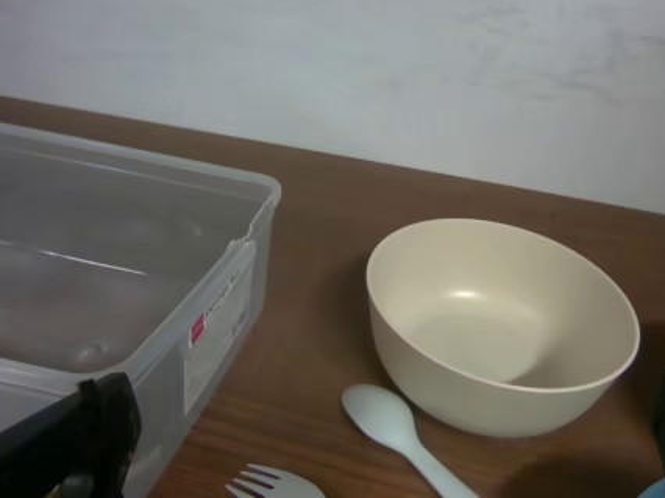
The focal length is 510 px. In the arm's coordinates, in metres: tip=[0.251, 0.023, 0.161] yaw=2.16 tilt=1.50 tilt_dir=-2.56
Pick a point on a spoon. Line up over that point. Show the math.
Spoon: pixel (378, 411)
Where the gripper would land: below the picture
Gap right in the picture ≈ 0.018 m
Gap up in the picture ≈ 0.136 m
Picture right, in the arm's axes = (cos(yaw), sin(yaw)) = (cos(2.16), sin(2.16)) = (-0.556, 0.831)
Picture up, in the arm's axes = (-sin(yaw), cos(yaw)) = (-0.831, -0.556)
Move = gap right · picture right + gap up · picture up = 0.018 · (-0.556, 0.831) + 0.136 · (-0.831, -0.556) = (-0.123, -0.061) m
Goal = tip + move = (0.251, 0.023) + (-0.123, -0.061) = (0.128, -0.038) m
Distance to move = √((-0.123)² + (-0.061)²) = 0.137 m
Lined up to begin with (within 0.02 m)? 0.137 ≥ 0.02, so no
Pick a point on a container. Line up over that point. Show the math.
Container: pixel (80, 247)
Where the gripper would land: below the picture
Gap right in the picture ≈ -0.213 m
Gap up in the picture ≈ 0.254 m
Picture right, in the arm's axes = (cos(yaw), sin(yaw)) = (cos(2.16), sin(2.16)) = (-0.556, 0.831)
Picture up, in the arm's axes = (-sin(yaw), cos(yaw)) = (-0.831, -0.556)
Move = gap right · picture right + gap up · picture up = -0.213 · (-0.556, 0.831) + 0.254 · (-0.831, -0.556) = (-0.093, -0.318) m
Goal = tip + move = (0.251, 0.023) + (-0.093, -0.318) = (0.158, -0.295) m
Distance to move = √((-0.093)² + (-0.318)²) = 0.331 m
Lined up to begin with (within 0.02 m)? 0.331 ≥ 0.02, so no
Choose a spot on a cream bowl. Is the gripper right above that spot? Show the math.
Cream bowl: pixel (506, 331)
Where the gripper would land: below the picture
Gap right in the picture ≈ 0.112 m
Gap up in the picture ≈ 0.223 m
Picture right, in the arm's axes = (cos(yaw), sin(yaw)) = (cos(2.16), sin(2.16)) = (-0.556, 0.831)
Picture up, in the arm's axes = (-sin(yaw), cos(yaw)) = (-0.831, -0.556)
Move = gap right · picture right + gap up · picture up = 0.112 · (-0.556, 0.831) + 0.223 · (-0.831, -0.556) = (-0.248, -0.031) m
Goal = tip + move = (0.251, 0.023) + (-0.248, -0.031) = (0.003, -0.008) m
Distance to move = √((-0.248)² + (-0.031)²) = 0.250 m
Lined up (within 0.02 m)? 0.250 ≥ 0.02, so no
